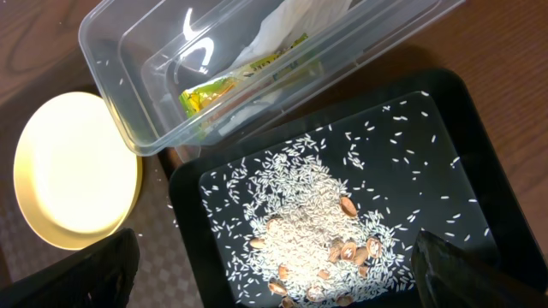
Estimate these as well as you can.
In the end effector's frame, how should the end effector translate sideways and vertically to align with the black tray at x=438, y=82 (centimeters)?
right: 14, up: 3
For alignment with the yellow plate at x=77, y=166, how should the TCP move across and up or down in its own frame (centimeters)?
left: 24, down: 9
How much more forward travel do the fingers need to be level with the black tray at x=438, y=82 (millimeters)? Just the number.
158
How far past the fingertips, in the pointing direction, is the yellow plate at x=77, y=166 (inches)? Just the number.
9
